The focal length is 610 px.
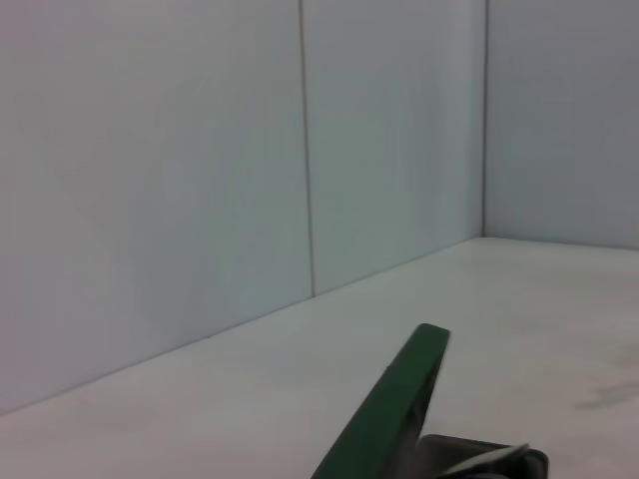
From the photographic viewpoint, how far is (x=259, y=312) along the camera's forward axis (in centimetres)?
57.1

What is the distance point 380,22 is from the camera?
0.66 m

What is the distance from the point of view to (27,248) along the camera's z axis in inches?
15.92

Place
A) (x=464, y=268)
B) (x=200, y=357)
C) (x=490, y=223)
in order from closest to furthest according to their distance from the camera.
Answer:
(x=200, y=357), (x=464, y=268), (x=490, y=223)

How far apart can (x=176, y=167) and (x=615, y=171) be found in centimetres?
57.9

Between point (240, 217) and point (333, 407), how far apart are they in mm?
208

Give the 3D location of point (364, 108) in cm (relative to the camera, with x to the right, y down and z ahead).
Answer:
(5.6, -14.6, 65.9)

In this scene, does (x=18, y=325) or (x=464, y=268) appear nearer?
(x=18, y=325)

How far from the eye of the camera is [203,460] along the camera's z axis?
0.34 m

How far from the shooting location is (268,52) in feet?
1.78

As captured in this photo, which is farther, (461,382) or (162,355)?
(162,355)

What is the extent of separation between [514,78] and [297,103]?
40.6 centimetres

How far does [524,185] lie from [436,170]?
0.511ft

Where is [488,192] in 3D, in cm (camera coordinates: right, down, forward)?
(25.8, -7.5, 89.5)

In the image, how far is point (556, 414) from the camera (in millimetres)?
376

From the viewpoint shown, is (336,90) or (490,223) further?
(490,223)

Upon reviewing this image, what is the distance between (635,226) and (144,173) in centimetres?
62.6

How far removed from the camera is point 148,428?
38.1 cm

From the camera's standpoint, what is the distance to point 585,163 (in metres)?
0.81

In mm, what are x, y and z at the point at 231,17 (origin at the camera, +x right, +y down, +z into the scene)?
(-68, -187, 508)

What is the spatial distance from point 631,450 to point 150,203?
0.36m

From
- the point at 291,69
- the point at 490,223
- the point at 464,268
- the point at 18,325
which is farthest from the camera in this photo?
the point at 490,223

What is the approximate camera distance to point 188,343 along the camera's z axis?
0.51 metres
